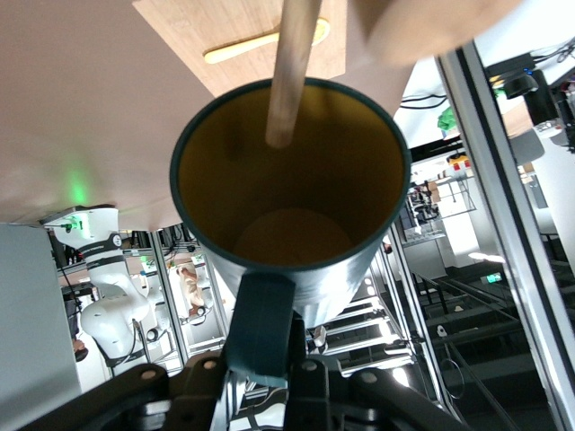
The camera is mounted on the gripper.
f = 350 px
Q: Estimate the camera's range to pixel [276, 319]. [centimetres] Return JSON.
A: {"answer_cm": 10.3}
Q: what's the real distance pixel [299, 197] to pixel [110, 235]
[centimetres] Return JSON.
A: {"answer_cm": 108.4}
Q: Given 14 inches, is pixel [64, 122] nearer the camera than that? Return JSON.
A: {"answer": false}
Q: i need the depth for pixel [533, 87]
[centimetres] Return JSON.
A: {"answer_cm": 101.5}
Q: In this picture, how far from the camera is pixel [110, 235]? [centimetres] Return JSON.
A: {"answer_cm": 111.1}
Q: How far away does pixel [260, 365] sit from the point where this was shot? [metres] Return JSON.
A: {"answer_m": 0.101}
